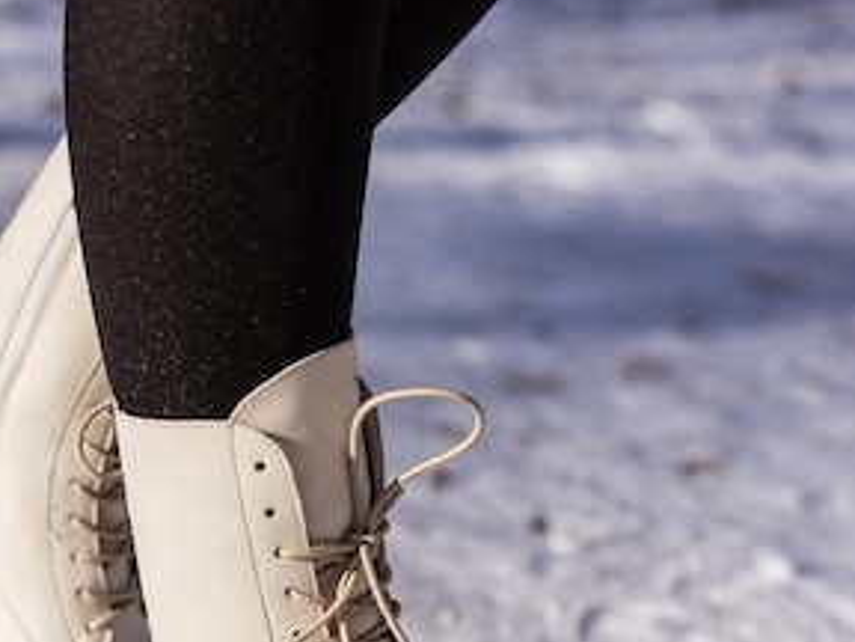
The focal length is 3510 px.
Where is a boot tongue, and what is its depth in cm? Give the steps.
Location: (313, 432)
Edges: (301, 361), (328, 539)
Size in pixels = sqrt((328 - 301)^2 + (539 - 361)^2) = 180 px
Physical size ≈ 6.4 cm
Depth = focal length * physical size / size in pixels = 3510 * 6.4 / 180 = 124.8 cm
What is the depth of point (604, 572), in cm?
199.8
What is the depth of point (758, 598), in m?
1.949
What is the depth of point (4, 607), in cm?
146.9
